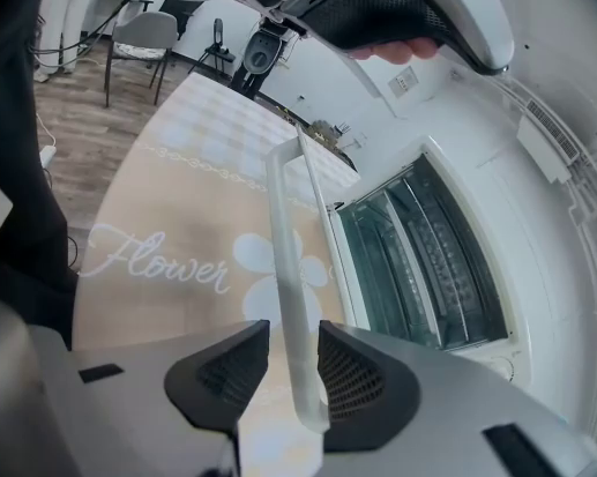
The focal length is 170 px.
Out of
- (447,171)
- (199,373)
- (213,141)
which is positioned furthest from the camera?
(213,141)

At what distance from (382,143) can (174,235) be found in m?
4.03

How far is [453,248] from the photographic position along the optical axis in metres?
0.36

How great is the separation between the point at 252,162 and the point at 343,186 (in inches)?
14.63

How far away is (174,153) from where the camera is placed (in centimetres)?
21.2

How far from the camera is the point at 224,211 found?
0.764 feet

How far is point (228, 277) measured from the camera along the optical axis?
0.645 feet

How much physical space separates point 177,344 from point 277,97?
3.37 m

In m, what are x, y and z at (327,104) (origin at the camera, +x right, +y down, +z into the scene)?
(0.516, -2.392, 2.637)

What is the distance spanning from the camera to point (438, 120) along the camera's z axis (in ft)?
7.61

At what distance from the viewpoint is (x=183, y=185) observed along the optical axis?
0.20 meters

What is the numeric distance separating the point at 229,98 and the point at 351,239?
0.48 m

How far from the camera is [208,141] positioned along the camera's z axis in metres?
0.27

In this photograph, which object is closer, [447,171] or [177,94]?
[447,171]

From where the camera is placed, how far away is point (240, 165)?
11.65 inches

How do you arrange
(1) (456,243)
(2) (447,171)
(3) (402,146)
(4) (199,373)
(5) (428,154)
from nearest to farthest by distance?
(4) (199,373), (2) (447,171), (5) (428,154), (1) (456,243), (3) (402,146)

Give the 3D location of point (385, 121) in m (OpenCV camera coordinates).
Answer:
(1.794, -2.415, 2.992)

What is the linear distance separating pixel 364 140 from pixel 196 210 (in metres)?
4.12

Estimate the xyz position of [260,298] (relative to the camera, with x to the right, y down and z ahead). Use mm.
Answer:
(-48, 77, 212)

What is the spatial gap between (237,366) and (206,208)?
19.8 centimetres

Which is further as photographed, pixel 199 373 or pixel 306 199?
pixel 306 199

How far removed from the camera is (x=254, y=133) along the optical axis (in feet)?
1.22

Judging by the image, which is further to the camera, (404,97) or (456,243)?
(404,97)
